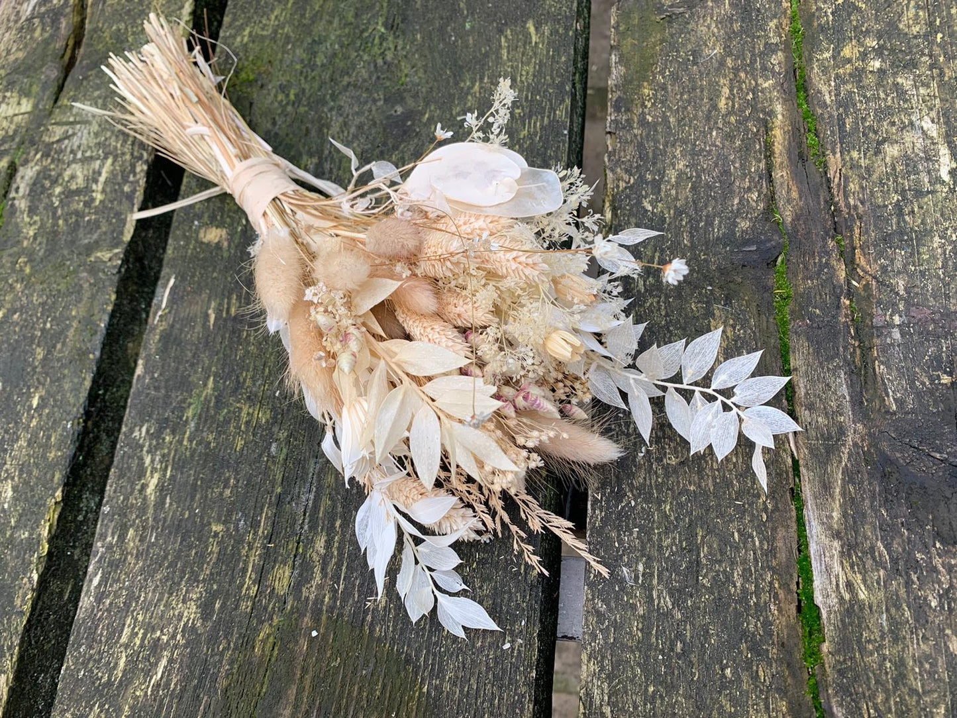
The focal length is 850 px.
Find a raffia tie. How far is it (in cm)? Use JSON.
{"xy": [258, 186], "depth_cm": 34.5}
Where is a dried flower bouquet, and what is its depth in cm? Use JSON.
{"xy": [445, 322], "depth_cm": 29.1}
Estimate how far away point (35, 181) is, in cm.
39.0
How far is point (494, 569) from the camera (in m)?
0.317
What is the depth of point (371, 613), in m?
0.317
